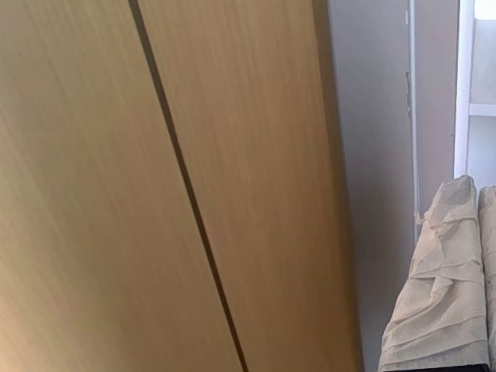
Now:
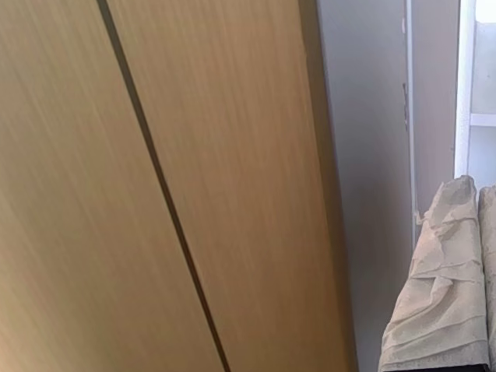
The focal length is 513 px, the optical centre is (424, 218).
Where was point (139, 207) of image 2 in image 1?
[159, 188]
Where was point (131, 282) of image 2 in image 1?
[149, 261]
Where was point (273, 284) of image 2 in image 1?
[284, 263]
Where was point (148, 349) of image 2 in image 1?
[163, 327]
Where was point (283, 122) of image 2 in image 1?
[296, 107]
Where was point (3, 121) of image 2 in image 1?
[34, 105]
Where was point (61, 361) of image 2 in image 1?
[81, 339]
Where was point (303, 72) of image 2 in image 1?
[315, 60]
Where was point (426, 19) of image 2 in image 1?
[428, 12]
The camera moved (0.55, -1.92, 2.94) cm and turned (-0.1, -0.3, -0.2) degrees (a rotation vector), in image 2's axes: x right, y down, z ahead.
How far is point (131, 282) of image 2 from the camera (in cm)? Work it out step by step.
Same point in image 1: (149, 261)
Lens distortion: small
With the camera's turn undone = (149, 261) rotated by (0.1, 0.3, 0.2) degrees = (152, 259)
Parallax in y = 259 - 282 = -23 px
Pixels from centre = 259 - 218 = 41 px
Depth = (focal length * move down - pixels from centre * move ahead) / parallax = (513 * (-1.92) - 41 * 2.94) / (-23) = (-984.96 - 120.54) / (-23) = -1105.5 / (-23) = 48.1 cm
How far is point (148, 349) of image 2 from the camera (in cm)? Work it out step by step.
Same point in image 1: (163, 327)
Lens distortion: small
With the camera's turn undone = (163, 327) rotated by (0.1, 0.3, 0.2) degrees = (166, 325)
Parallax in y = 325 - 349 = -24 px
Pixels from centre = 325 - 218 = 107 px
Depth = (focal length * move down - pixels from centre * move ahead) / parallax = (513 * (-1.92) - 107 * 2.94) / (-24) = (-984.96 - 314.58) / (-24) = -1299.54 / (-24) = 54.1 cm
